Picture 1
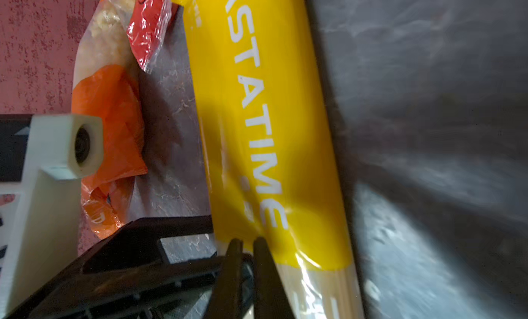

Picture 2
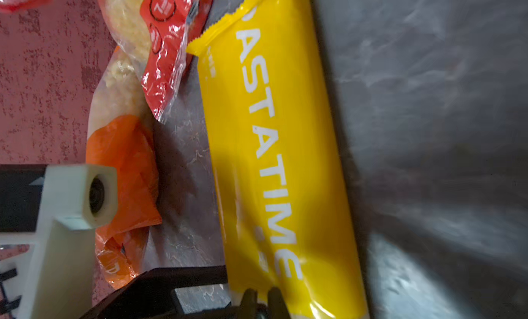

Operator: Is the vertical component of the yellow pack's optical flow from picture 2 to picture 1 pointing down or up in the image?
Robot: Up
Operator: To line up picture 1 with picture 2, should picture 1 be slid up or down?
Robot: Down
